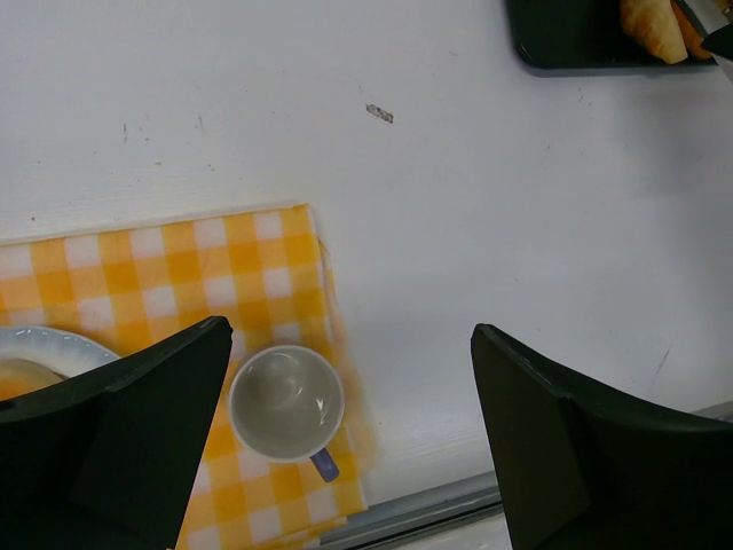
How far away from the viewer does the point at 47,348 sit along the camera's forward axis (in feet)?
1.082

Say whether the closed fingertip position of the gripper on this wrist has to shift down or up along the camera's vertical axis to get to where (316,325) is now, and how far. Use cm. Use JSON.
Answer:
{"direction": "down", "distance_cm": 2.6}

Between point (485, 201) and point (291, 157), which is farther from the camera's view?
point (485, 201)

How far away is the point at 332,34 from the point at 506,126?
21.1 centimetres

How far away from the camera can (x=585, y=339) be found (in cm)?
51.2

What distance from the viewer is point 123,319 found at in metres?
0.367

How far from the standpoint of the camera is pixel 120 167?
0.383 metres

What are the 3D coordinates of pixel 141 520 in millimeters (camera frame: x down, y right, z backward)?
(50, -47, -93)

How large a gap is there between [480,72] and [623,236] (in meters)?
0.259

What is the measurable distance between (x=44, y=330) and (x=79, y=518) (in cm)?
31.7

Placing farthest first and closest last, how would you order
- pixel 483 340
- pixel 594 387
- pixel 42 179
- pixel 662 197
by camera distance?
pixel 662 197 → pixel 42 179 → pixel 483 340 → pixel 594 387

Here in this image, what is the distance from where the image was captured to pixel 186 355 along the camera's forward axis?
0.115m

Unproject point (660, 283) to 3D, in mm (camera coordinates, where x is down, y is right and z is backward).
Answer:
(5, 363, -550)

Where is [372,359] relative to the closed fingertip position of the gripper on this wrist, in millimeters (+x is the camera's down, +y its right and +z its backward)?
(61, 12, -288)

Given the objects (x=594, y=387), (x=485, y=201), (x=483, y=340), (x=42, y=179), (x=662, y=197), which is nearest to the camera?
(x=594, y=387)

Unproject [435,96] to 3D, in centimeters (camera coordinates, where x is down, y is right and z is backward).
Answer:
(-19.4, 7.4, -47.6)

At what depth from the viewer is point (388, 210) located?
1.483 feet

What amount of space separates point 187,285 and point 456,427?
0.295 metres

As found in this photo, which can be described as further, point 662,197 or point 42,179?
point 662,197

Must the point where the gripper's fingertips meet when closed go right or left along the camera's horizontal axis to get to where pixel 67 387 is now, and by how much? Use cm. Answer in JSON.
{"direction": "left", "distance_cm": 5.1}

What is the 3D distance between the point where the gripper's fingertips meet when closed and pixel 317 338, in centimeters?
26.9

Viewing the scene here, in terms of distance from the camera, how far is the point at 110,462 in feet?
0.267

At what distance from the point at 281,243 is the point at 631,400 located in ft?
1.107

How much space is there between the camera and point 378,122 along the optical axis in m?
0.455

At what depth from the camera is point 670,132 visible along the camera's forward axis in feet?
1.871

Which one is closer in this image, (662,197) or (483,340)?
(483,340)

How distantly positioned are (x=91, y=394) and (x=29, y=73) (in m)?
0.414
